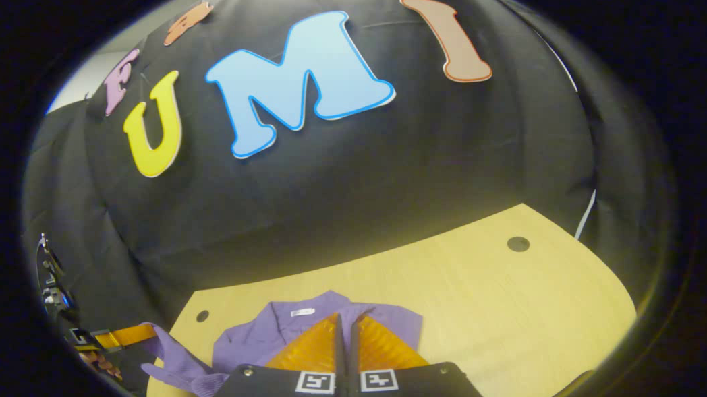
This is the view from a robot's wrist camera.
Input: Please report the distance between the lens and point (254, 139). A rough figure will do. Spell it out.
Output: Thirty-eight centimetres.
Input: What depth does the camera see point (461, 141) at? A rough figure will do. Spell it out.
Output: Forty centimetres.
Input: Given the purple collared garment near (289, 329) and point (479, 223), return the one farther from the camera.
Output: Point (479, 223).
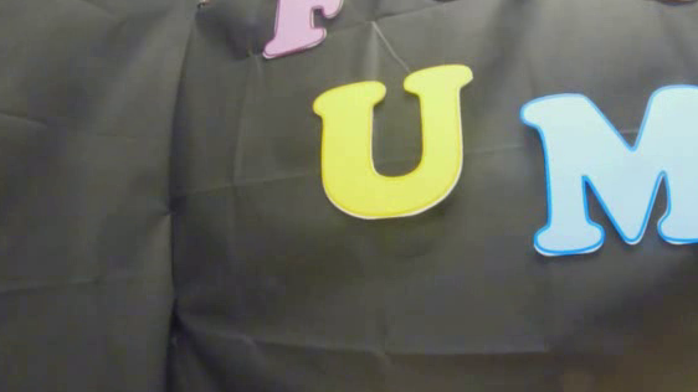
Input: Please report the distance between the lens and point (389, 191). A rough figure will do. Spell it out.
Output: Eighty-one centimetres.
Input: What depth does the camera see point (557, 262) at? A rough figure will do. Spell it out.
Output: Sixty-two centimetres.
Input: Given point (340, 16) and point (497, 277), return the one farther from the camera.
Output: Point (340, 16).
